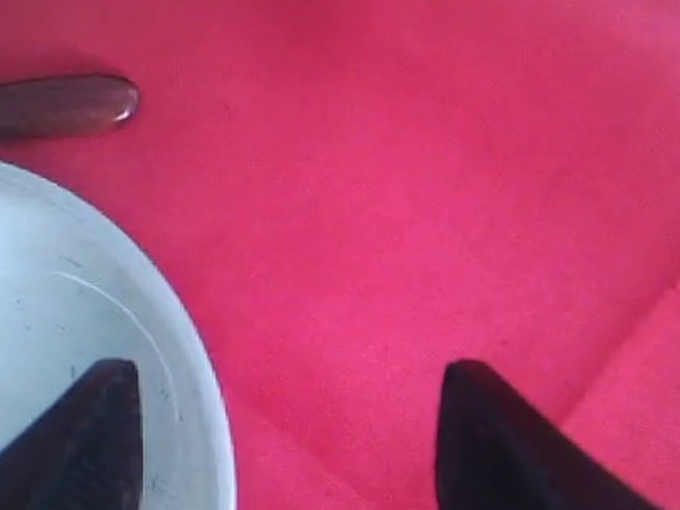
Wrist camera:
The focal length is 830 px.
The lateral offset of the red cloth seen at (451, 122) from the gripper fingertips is 38 mm to the right.
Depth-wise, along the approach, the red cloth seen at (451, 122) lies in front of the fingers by 85 mm.
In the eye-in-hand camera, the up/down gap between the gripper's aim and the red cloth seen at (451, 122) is 21 mm up.
